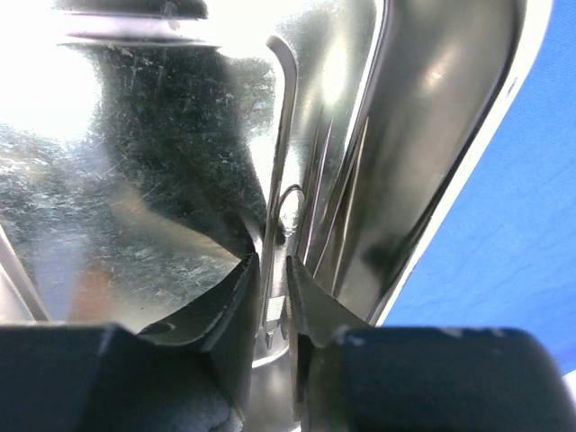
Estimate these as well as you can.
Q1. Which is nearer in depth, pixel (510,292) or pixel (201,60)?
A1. pixel (201,60)

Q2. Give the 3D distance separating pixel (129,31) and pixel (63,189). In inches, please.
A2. about 2 inches

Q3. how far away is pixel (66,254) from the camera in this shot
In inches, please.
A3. about 5 inches

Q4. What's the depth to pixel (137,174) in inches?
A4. about 4 inches

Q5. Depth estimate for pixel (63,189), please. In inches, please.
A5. about 4 inches

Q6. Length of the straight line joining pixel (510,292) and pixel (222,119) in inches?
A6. about 11 inches

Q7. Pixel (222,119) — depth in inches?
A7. about 4 inches

